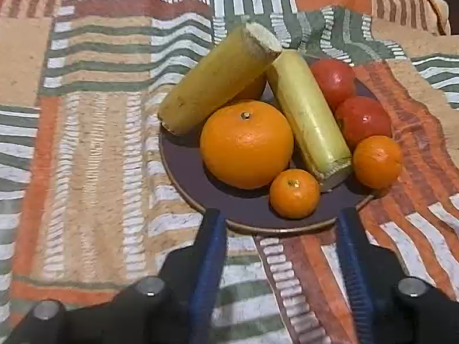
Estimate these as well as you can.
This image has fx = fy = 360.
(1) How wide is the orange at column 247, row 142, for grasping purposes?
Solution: About 0.066 m
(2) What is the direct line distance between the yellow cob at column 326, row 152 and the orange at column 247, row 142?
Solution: About 0.056 m
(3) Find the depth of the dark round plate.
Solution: About 0.250 m
